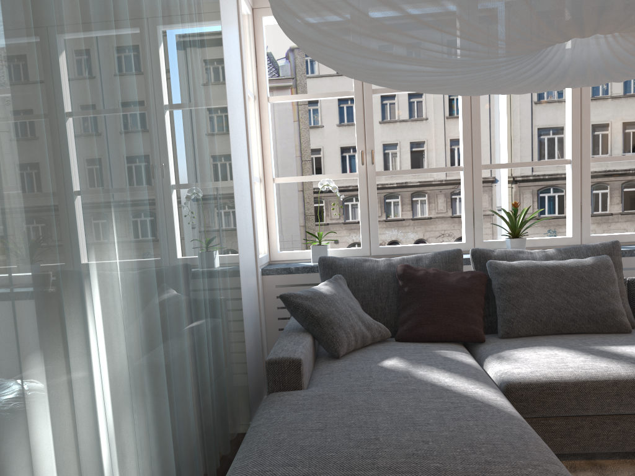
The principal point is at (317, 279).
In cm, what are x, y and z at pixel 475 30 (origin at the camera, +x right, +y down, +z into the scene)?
(30, -47, 105)

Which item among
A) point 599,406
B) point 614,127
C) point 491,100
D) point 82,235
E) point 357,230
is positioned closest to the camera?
point 82,235

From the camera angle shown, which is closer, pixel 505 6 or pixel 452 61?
pixel 505 6

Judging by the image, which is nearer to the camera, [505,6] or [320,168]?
[505,6]

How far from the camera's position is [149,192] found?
5.31 ft

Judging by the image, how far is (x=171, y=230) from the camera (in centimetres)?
179

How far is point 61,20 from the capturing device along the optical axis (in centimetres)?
116

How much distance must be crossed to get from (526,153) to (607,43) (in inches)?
2101

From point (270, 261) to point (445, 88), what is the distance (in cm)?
238

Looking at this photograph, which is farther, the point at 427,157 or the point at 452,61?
the point at 427,157

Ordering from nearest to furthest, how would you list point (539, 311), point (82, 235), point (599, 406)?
point (82, 235) < point (599, 406) < point (539, 311)

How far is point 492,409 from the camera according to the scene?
6.08 feet

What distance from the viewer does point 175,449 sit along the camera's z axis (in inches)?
68.1

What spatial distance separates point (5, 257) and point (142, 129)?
76cm

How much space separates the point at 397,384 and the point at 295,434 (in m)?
0.57

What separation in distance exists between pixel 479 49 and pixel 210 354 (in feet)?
4.94

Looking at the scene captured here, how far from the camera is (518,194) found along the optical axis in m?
50.9

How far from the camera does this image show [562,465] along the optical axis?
149cm

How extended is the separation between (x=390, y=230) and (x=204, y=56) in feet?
187

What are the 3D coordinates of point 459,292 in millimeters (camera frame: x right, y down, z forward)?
(745, 68, 2882)

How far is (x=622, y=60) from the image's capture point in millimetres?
1367

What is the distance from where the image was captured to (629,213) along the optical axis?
1820 inches

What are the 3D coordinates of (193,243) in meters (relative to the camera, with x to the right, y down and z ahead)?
(-0.46, -0.13, 2.02)
